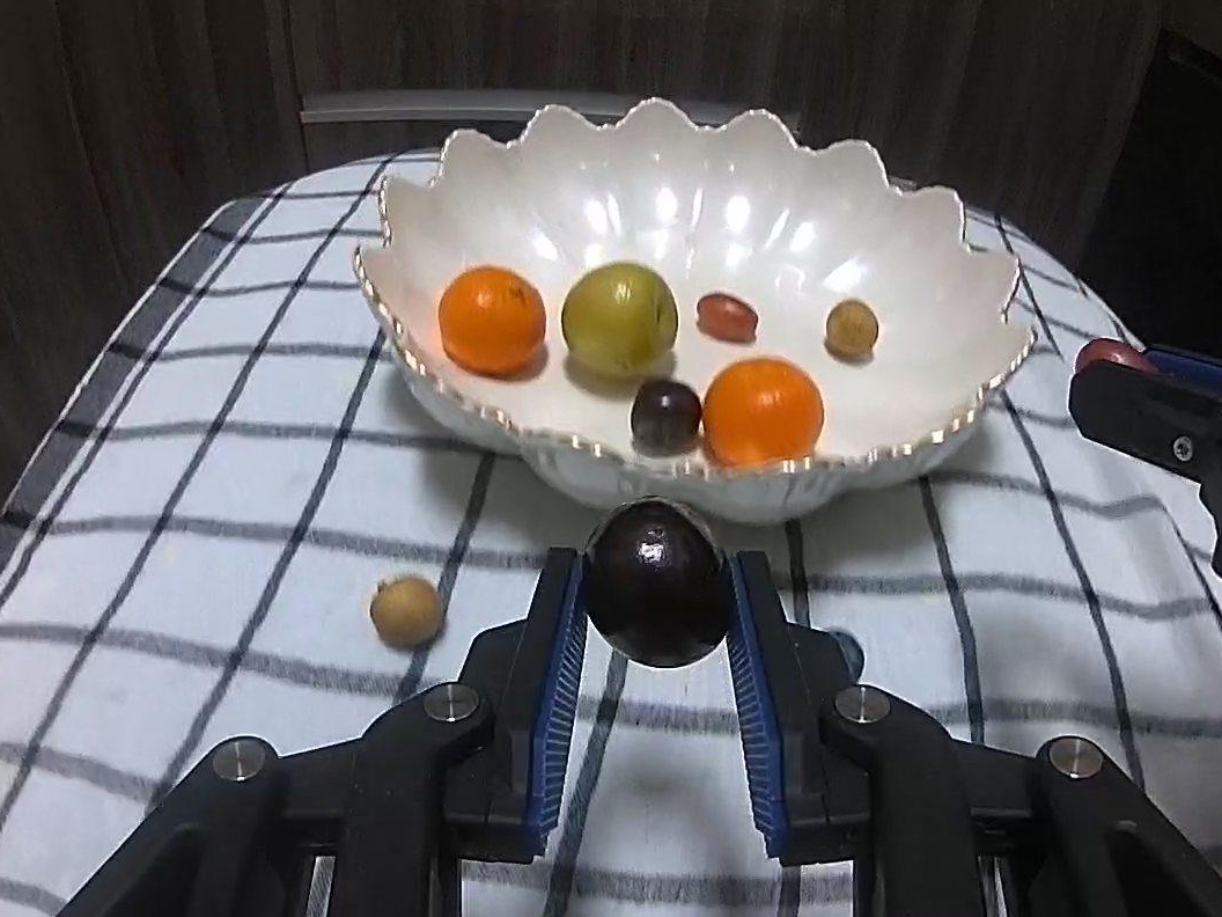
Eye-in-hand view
Input: Which of the dark round plum near (655,582) or the small tan fruit near (406,611) could be slid left, as the camera sees it, without getting any closer to the other?
Output: the small tan fruit
Input: Suppose a robot must pull the white scalloped bowl near (919,252), not push it, so it lines up with the image centre. Which side of the white scalloped bowl near (919,252) should the gripper hold, left or right?
Output: left
Input: Which way would a fan aimed from the dark round plum near (655,582) at the small tan fruit near (406,611) push the air, right or left as seen by the camera?
Output: left
